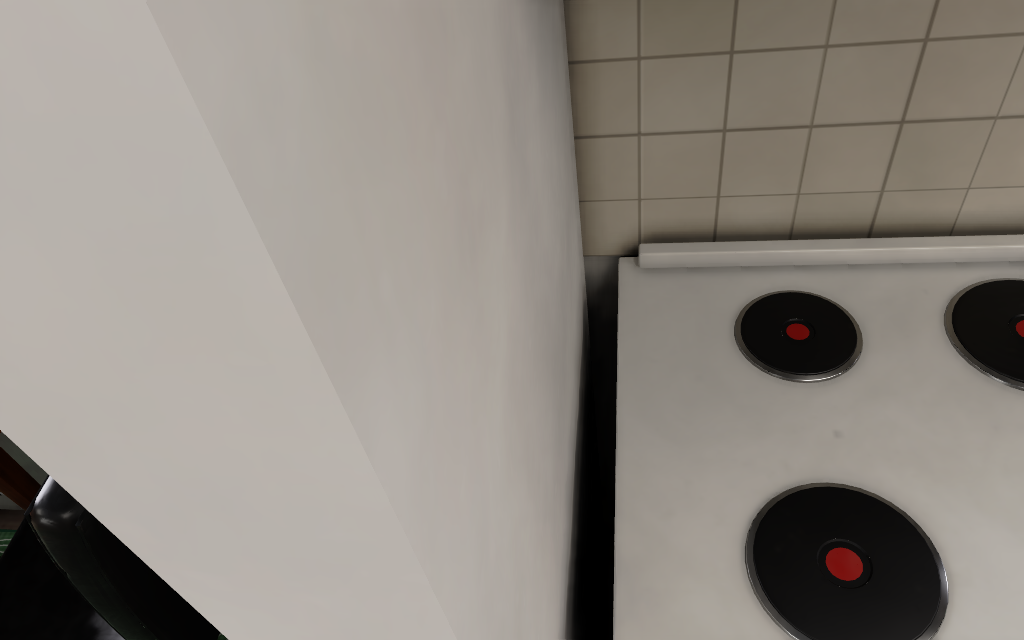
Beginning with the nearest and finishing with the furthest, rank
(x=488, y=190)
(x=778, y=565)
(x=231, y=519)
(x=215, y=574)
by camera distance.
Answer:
(x=231, y=519)
(x=215, y=574)
(x=488, y=190)
(x=778, y=565)

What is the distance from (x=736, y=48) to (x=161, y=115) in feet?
2.846

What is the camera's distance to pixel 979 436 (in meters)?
0.859

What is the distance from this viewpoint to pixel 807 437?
886 mm

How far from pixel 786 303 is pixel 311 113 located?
0.932 metres

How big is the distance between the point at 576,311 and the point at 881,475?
0.419 m

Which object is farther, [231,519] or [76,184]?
[231,519]

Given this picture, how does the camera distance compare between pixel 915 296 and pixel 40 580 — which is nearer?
pixel 915 296

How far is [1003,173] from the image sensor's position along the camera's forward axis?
3.211 ft

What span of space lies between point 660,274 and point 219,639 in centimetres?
137.5

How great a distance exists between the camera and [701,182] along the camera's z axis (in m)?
1.039

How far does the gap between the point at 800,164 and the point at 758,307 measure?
19.8 cm

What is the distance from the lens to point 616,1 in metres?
0.866

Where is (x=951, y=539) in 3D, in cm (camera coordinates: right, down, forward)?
(45.8, 22.9, 78.3)

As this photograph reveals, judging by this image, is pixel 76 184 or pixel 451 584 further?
pixel 451 584

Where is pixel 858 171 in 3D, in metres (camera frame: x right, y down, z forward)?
(0.461, -0.198, 0.999)

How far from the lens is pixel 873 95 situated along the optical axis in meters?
0.918

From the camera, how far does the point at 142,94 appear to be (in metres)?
0.140

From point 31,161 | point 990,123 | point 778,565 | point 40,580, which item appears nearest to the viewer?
point 31,161

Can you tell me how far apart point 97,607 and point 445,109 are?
1.067 meters

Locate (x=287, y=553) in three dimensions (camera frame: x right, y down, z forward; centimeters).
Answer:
(-8.6, 8.9, 28.8)

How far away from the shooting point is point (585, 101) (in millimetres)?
965

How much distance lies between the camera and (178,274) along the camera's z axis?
0.176 m
